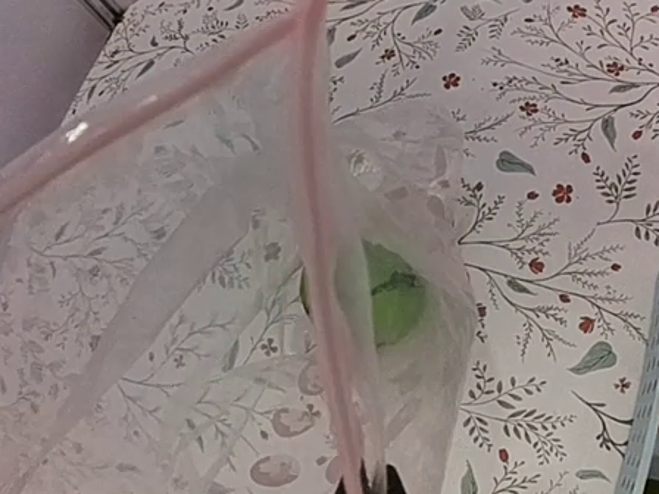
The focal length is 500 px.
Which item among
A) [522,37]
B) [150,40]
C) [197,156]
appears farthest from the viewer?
[150,40]

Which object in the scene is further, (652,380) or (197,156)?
(197,156)

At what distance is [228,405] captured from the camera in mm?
369

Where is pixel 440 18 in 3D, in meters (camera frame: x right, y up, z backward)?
(0.105, 0.220, -0.440)

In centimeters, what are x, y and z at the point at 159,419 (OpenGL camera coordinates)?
(-14.1, -14.2, -38.1)

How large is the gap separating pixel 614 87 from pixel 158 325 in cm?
43.3

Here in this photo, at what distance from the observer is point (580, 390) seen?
296 mm

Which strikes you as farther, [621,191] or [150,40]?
[150,40]

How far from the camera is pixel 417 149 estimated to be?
396 millimetres

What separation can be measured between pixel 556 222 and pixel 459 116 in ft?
0.399

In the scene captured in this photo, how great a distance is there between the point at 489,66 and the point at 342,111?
0.450 feet

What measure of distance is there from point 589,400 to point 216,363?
0.274m

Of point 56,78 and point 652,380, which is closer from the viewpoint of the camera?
point 652,380

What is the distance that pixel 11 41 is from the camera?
55.2cm

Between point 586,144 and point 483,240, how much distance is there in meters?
0.115

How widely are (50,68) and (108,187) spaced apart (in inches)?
10.61

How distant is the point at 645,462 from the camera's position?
201mm

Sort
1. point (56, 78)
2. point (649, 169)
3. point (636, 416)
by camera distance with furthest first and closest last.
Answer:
1. point (56, 78)
2. point (649, 169)
3. point (636, 416)

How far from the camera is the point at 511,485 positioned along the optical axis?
291 mm

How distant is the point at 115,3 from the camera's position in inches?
26.42

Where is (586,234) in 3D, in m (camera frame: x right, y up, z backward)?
(0.184, 0.008, -0.329)

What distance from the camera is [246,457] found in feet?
1.165

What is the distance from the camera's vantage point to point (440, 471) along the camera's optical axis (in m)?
0.309
